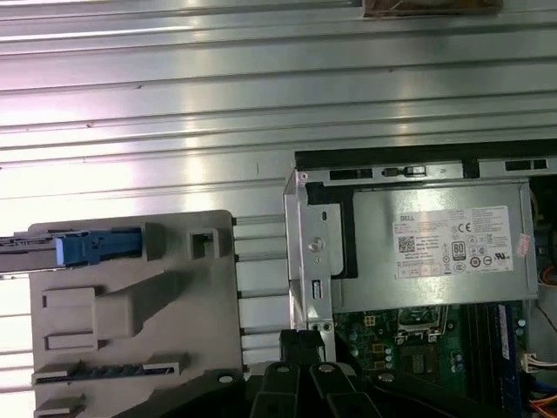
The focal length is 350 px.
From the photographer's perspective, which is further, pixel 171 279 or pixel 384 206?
pixel 171 279

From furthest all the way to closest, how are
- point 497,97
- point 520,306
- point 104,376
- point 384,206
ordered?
point 497,97
point 520,306
point 104,376
point 384,206

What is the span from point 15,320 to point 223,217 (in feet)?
0.821

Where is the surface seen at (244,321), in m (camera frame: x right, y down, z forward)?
(-0.034, 0.116, 0.371)

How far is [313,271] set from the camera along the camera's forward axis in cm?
20.6

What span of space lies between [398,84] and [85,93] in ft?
1.145

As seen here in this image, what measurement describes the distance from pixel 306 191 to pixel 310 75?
22.5 centimetres

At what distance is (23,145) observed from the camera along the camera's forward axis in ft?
1.233

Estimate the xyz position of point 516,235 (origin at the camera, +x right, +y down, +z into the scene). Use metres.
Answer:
(0.157, 0.014, 0.223)

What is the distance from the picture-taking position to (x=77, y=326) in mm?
357

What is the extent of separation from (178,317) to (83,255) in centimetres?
16.2

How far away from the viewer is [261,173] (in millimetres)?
379

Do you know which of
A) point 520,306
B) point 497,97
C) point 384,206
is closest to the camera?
point 384,206

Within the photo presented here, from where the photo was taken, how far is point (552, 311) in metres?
0.380

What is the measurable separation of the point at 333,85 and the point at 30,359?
0.444m

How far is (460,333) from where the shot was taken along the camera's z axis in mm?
360

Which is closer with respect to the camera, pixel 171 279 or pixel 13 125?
pixel 171 279

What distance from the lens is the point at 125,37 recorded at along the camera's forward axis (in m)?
0.382

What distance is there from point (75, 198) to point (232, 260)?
0.186 metres

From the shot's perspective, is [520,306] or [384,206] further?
[520,306]

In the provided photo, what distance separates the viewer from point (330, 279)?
0.206 metres

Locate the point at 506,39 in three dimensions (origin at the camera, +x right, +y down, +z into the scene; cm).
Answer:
(26.2, -20.0, 39.0)

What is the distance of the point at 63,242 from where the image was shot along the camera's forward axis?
0.209 metres
